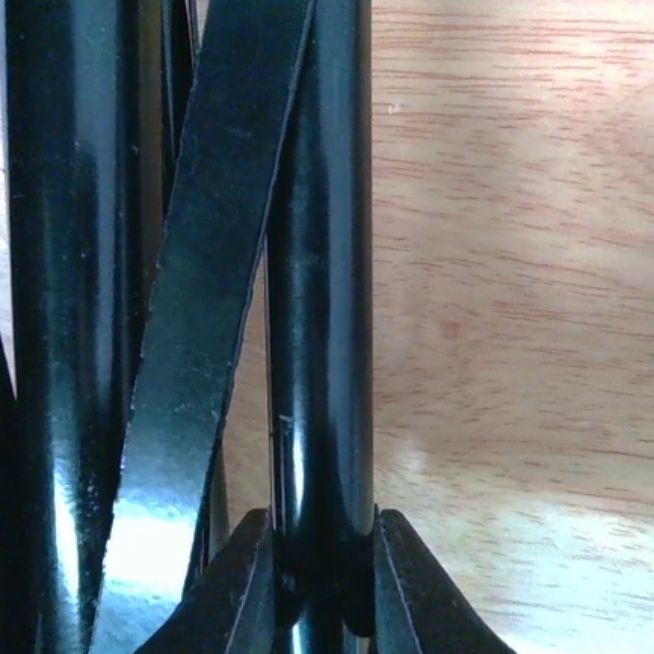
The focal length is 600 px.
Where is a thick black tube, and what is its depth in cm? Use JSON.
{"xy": [319, 228], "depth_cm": 7.5}
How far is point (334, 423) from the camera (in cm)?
7.9
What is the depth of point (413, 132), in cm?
9.6
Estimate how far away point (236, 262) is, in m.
0.070
